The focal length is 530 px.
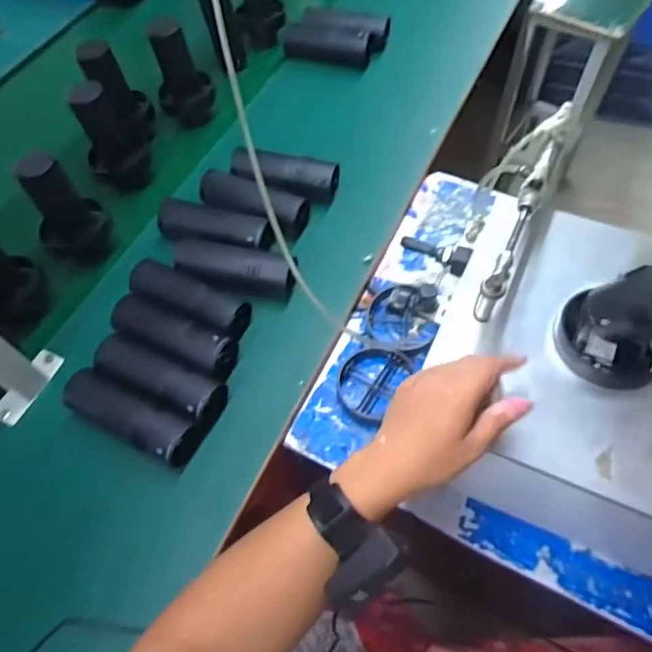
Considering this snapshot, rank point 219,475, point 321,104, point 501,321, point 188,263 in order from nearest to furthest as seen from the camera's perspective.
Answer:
point 501,321 → point 219,475 → point 188,263 → point 321,104

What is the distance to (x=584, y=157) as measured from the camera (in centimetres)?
173.3

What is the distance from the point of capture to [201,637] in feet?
1.367

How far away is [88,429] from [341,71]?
768 mm

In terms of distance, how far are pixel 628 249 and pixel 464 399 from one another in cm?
28.5

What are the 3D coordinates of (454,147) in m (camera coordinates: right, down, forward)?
(0.341, -0.475, 1.404)

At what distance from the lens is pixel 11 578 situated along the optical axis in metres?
0.731

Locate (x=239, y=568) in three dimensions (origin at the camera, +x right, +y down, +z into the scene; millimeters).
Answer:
(-71, 199, 436)

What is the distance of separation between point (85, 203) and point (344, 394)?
1.495ft

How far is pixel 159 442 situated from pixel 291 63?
2.526ft

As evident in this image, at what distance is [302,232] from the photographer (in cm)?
77.4

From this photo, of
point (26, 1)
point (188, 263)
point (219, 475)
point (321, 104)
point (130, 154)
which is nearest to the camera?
point (219, 475)

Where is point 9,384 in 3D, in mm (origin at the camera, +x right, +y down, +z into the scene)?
(-393, 73, 654)

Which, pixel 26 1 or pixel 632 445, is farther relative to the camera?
pixel 26 1

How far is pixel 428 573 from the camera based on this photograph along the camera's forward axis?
3.217 ft

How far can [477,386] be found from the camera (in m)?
0.434

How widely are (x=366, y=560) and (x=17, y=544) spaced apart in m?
0.565

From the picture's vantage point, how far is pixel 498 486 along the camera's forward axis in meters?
0.591

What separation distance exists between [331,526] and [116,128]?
71.5 cm

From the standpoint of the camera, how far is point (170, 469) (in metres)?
0.613

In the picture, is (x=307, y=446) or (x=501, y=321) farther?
(x=307, y=446)

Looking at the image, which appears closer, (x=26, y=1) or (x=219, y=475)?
(x=219, y=475)

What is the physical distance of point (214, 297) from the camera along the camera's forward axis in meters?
0.677
